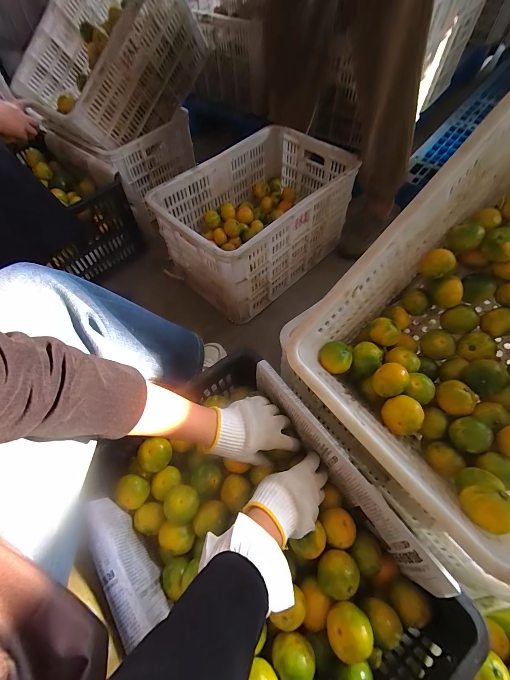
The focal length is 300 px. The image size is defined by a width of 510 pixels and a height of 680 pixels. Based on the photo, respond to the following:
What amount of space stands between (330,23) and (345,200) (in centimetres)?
43.7

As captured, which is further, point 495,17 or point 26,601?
point 495,17

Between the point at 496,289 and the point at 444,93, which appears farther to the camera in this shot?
the point at 444,93

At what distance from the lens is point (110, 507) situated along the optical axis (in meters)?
0.448

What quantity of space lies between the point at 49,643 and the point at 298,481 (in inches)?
11.66

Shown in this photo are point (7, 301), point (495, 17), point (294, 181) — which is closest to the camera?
point (7, 301)

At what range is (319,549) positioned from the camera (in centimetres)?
41.5

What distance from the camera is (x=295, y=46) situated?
790 mm

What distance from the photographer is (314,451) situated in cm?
48.7

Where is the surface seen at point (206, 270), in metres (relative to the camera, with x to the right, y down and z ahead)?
(-0.131, -0.189, 0.797)

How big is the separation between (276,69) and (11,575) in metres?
1.255

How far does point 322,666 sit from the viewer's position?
0.391 m

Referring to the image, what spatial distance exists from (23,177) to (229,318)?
0.579m

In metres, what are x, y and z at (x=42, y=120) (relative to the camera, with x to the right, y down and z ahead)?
(-0.716, -0.737, 0.993)

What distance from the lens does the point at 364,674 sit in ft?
1.217

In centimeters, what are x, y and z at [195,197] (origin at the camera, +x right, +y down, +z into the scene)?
(-17.9, -43.1, 89.3)

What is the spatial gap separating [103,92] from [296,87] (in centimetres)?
59.6

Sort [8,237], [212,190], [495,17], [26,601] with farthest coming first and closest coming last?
[495,17]
[212,190]
[8,237]
[26,601]

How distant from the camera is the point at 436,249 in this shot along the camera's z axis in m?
0.508

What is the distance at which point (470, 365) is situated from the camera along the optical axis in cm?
48.3

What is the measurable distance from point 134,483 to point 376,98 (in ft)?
3.141

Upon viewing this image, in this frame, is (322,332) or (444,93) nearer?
(322,332)

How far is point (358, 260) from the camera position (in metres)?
0.394
